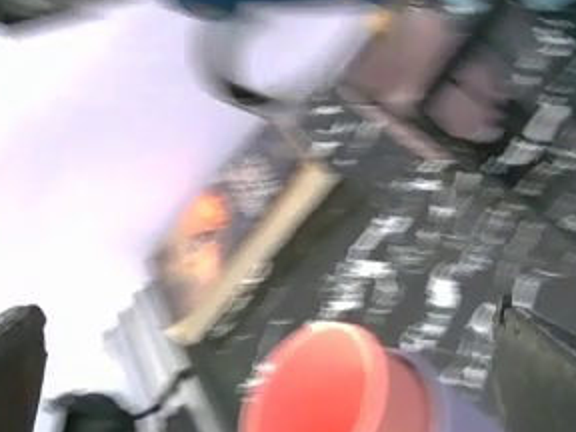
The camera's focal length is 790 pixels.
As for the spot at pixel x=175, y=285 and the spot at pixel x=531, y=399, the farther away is the spot at pixel x=175, y=285.
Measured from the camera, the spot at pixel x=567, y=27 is 22.9 inches away.
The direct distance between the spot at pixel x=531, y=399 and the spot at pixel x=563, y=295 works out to 14.5 inches.
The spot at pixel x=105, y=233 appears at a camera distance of 32.8 inches.
